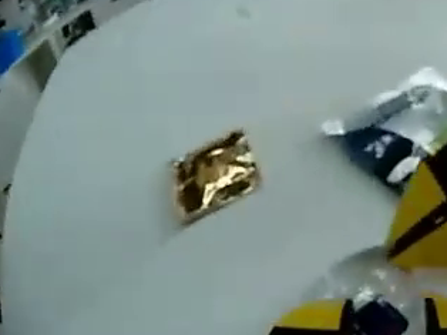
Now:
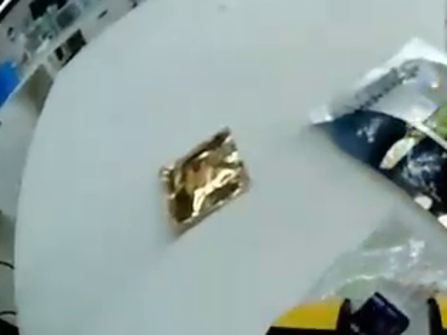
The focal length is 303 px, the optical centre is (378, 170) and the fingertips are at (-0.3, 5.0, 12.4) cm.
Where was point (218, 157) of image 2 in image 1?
[231, 155]
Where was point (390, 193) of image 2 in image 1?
[394, 205]
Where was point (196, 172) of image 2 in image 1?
[208, 167]
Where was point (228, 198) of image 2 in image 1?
[239, 195]
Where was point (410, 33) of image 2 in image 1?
[423, 59]
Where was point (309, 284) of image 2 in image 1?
[311, 281]
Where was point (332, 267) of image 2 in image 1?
[334, 267]
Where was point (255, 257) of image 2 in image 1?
[262, 253]
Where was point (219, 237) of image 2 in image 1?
[227, 232]
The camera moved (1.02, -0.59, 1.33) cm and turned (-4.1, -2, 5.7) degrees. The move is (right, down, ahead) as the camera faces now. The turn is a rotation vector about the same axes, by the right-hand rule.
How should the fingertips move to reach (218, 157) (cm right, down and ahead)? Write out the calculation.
Same point in image 1: (231, 155)
Lens distortion: too large to triangulate
Depth by eye ≈ 18.3 cm
Right of the camera ≈ -10.8 cm
Down from the camera ≈ -0.9 cm
From the fingertips = (right, down, depth) - fingertips = (-10.8, -0.9, 18.3) - (-0.3, 5.0, 12.4) = (-10.5, -5.9, 5.9) cm
Between the fingers? no
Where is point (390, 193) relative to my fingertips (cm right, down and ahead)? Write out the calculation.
Same point in image 1: (394, 205)
Lens distortion: small
With the camera's turn undone = (394, 205) rotated by (4.1, 2, -5.7) degrees = (407, 181)
Parallax in x = 407 - 390 = 17 px
Pixels from centre = 407 - 378 = 29 px
Depth = (focal length * move right - pixels from centre * move ahead) / parallax = (303 * 1.02 - 29 * 1.33) / 17 = (309.06 - 38.57) / 17 = 270.49 / 17 = 15.9 cm
Right of the camera = (x - centre x) * depth / focal length = (390 - 378) * 15.9 / 303 = 0.6 cm
Down from the camera = (y - centre y) * depth / focal length = (193 - 170) * 15.9 / 303 = 1.2 cm
From the fingertips = (right, down, depth) - fingertips = (0.6, 1.2, 15.9) - (-0.3, 5.0, 12.4) = (0.9, -3.8, 3.5) cm
Between the fingers? no
